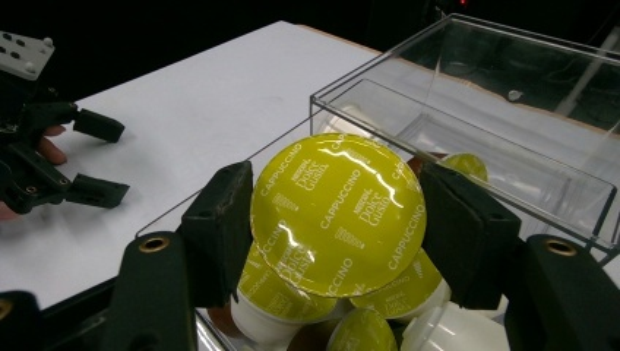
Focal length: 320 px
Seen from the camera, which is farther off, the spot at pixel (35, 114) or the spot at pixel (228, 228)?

The spot at pixel (35, 114)

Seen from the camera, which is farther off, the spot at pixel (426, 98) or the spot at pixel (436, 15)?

The spot at pixel (436, 15)

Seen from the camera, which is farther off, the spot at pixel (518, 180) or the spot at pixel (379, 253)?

The spot at pixel (518, 180)

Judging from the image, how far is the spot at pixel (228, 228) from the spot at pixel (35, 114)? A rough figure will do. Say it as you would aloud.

Two hundred eighty-seven millimetres

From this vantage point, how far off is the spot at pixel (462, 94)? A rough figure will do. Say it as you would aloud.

Three hundred sixteen millimetres

